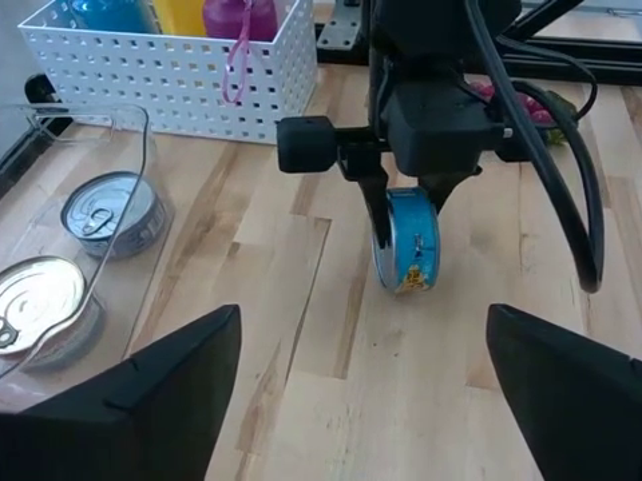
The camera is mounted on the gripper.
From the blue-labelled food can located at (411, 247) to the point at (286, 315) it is 12.1 centimeters.
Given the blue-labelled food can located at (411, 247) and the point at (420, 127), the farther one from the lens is the blue-labelled food can located at (411, 247).
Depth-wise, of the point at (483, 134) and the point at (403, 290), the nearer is the point at (483, 134).
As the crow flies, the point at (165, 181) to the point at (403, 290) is 28.7 centimeters.
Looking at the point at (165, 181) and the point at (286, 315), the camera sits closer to the point at (286, 315).
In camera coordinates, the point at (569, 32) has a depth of 59.4 centimeters.
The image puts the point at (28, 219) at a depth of 44.8 centimeters.
